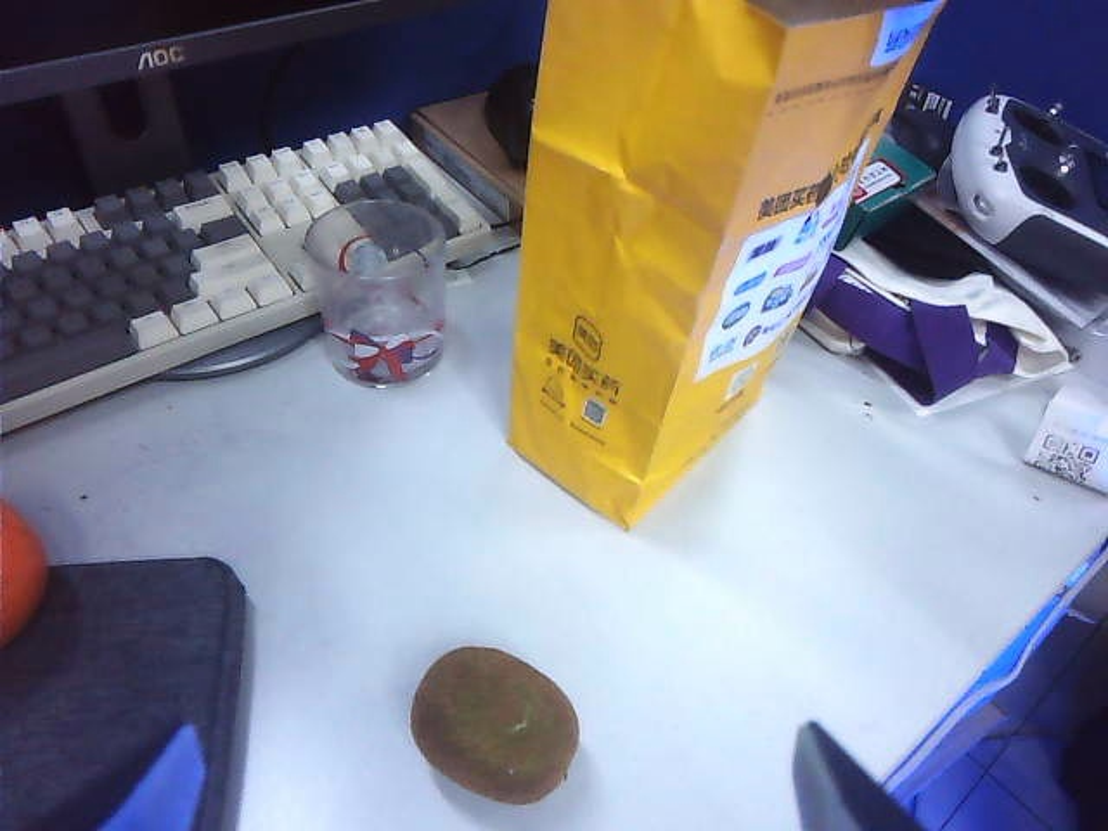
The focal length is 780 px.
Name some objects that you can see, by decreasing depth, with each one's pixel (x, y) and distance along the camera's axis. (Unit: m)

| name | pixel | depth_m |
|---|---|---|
| black computer mouse | [509, 103] | 0.634 |
| white remote controller | [1032, 184] | 0.590 |
| green box | [892, 177] | 0.569 |
| clear glass cup | [378, 267] | 0.501 |
| computer keyboard | [113, 293] | 0.462 |
| black computer monitor | [111, 63] | 0.384 |
| black tray | [115, 658] | 0.336 |
| orange round fruit | [23, 561] | 0.320 |
| brown kiwi fruit | [485, 719] | 0.304 |
| yellow paper bag | [693, 167] | 0.282 |

